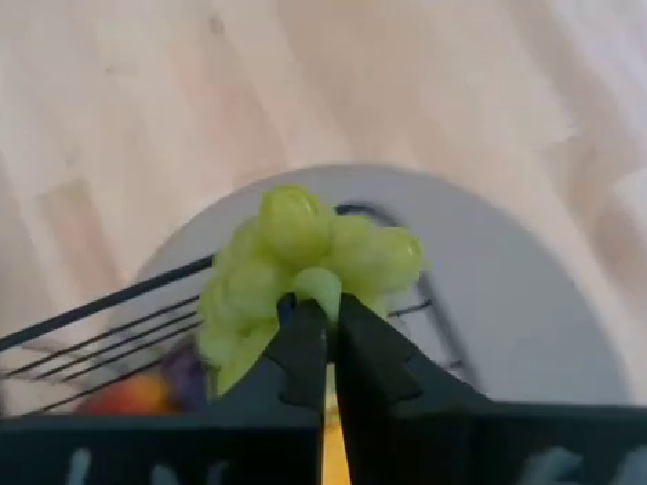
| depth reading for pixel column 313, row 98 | 349 mm |
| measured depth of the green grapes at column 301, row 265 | 112 mm |
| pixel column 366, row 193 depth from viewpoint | 335 mm |
